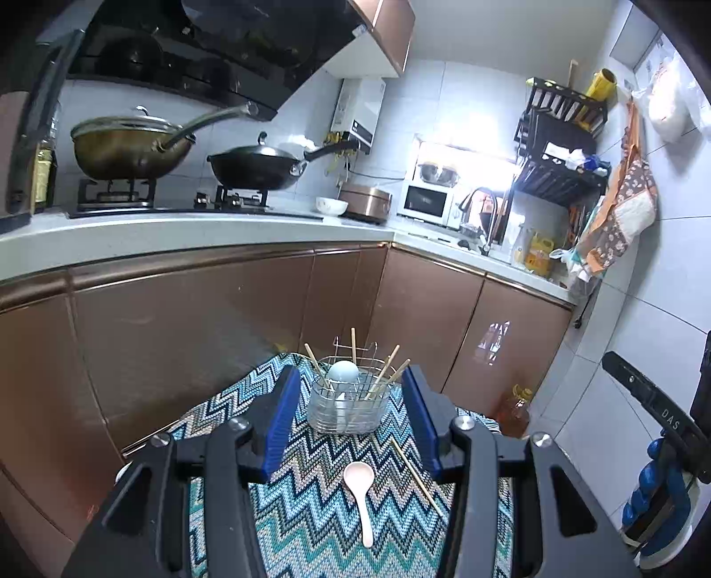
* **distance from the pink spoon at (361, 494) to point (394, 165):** 70.7 in
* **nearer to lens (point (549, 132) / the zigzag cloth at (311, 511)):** the zigzag cloth at (311, 511)
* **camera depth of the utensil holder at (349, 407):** 17.6 in
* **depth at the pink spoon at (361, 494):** 13.5 in
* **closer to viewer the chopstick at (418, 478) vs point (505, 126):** the chopstick at (418, 478)
